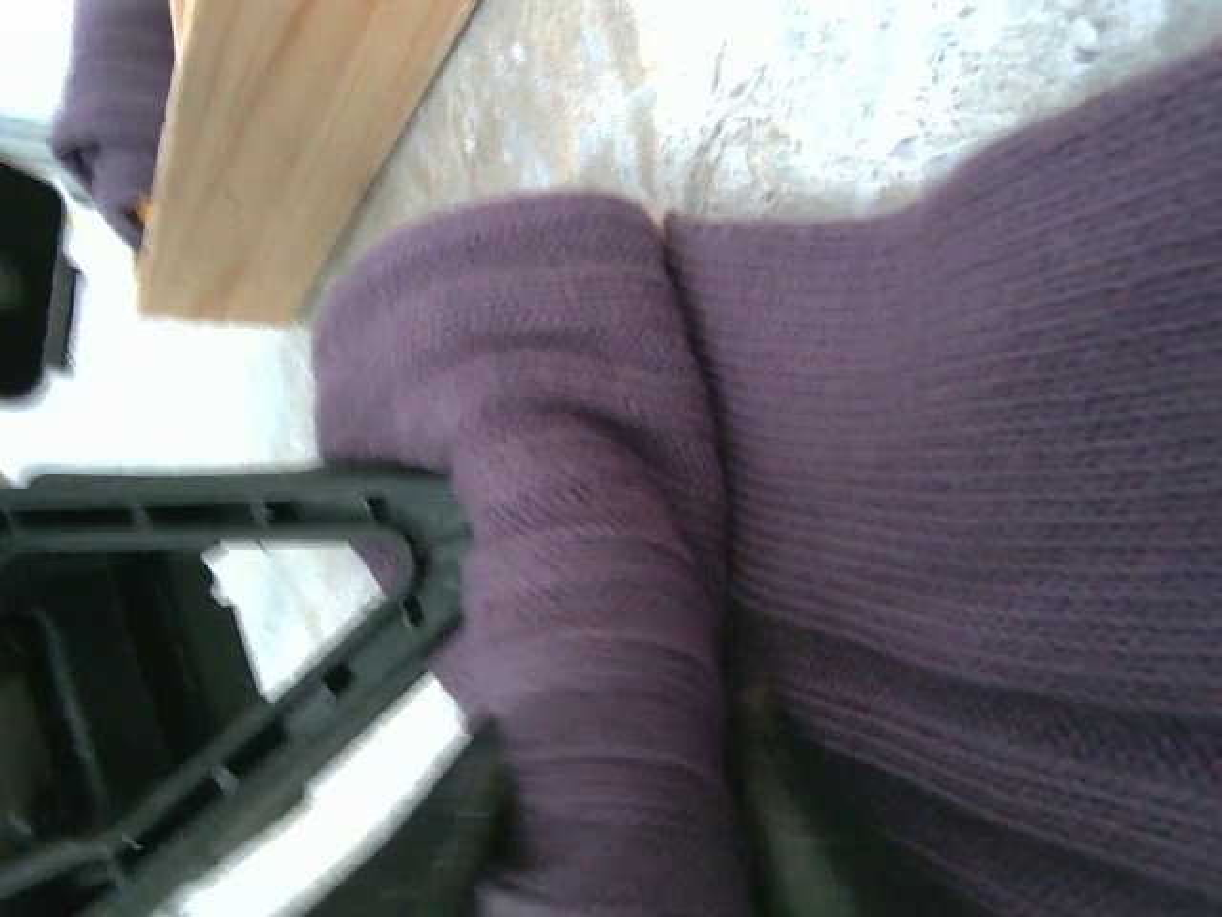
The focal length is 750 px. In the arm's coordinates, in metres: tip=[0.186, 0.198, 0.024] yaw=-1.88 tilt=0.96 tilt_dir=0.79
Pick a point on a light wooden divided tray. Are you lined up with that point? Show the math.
Light wooden divided tray: pixel (294, 94)
Where the gripper would land, going straight down: (708, 707)
Gap right in the image ≈ -0.107 m
Gap up in the image ≈ 0.111 m
Image right, in the arm's axes = (cos(yaw), sin(yaw)) = (cos(-1.88), sin(-1.88)) = (-0.304, -0.953)
Image up, in the arm's axes = (-sin(yaw), cos(yaw)) = (0.953, -0.304)
Move = gap right × image right + gap up × image up = -0.107 × (-0.304, -0.953) + 0.111 × (0.953, -0.304) = (0.138, 0.068) m
New position = tip + move = (0.186, 0.198) + (0.138, 0.068) = (0.324, 0.266) m
Length of the move = √(0.138² + 0.068²) = 0.154 m
Lined up (within 0.02 m)? 0.154 ≥ 0.02, so no
